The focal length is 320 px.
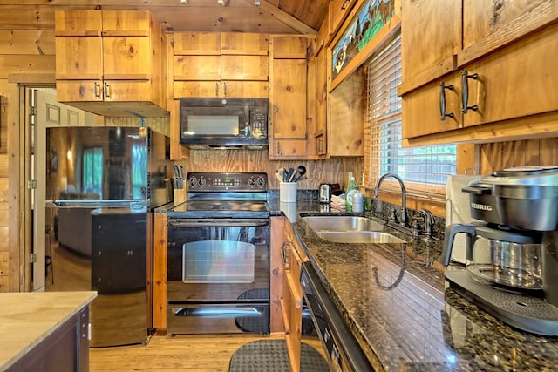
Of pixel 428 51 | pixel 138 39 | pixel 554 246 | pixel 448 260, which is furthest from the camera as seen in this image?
pixel 138 39

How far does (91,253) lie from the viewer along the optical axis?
7.56 ft

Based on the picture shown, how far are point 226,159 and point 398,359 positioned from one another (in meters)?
2.73

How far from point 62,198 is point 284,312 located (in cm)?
177

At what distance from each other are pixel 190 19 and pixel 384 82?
1.99 m

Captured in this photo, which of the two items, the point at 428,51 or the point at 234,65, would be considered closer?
the point at 428,51

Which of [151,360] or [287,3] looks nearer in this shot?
[151,360]

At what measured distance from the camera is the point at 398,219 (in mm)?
1794

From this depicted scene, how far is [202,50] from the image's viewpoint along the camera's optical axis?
281 centimetres

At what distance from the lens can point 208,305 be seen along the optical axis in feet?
7.80

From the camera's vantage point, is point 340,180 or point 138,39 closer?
point 138,39

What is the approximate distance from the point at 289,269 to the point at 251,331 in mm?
699

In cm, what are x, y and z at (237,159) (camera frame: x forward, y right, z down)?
(312, -40, -25)

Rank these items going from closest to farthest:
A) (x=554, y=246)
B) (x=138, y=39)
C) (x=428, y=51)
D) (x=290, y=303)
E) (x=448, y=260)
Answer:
(x=554, y=246)
(x=448, y=260)
(x=428, y=51)
(x=290, y=303)
(x=138, y=39)

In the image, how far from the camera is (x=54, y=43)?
303 cm

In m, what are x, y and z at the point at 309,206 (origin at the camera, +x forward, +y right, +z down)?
(2.59, 0.25, 0.17)

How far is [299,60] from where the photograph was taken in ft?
9.37

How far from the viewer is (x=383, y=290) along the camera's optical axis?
0.84 m

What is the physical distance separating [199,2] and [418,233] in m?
2.78

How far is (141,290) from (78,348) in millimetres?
1361

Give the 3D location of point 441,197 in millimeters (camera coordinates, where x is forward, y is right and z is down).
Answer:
(1502, 760, 53)

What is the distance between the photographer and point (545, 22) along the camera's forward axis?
0.57 metres

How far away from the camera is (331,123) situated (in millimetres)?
2498
